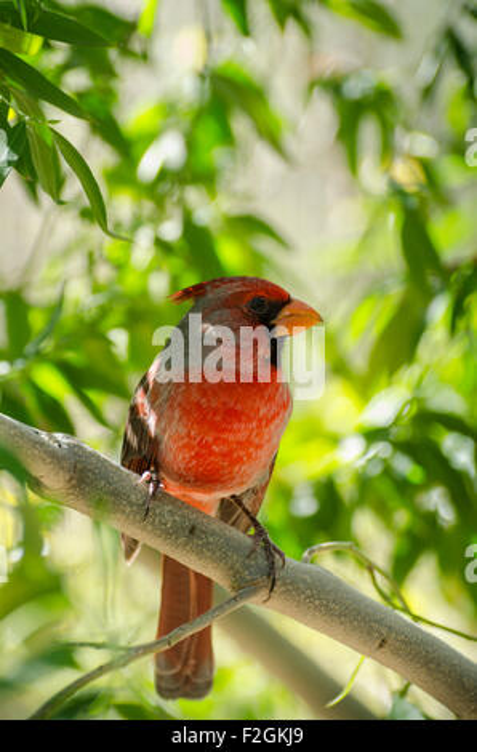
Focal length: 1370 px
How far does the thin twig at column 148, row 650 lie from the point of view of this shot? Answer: 53.7 centimetres
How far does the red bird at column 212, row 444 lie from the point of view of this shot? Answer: 64.3 centimetres
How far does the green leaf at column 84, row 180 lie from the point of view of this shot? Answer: 53.4 centimetres
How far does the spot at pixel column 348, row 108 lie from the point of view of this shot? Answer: 83.3 centimetres
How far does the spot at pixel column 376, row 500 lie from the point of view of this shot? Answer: 75.3 centimetres
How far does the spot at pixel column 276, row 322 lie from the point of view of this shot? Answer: 67.0 centimetres
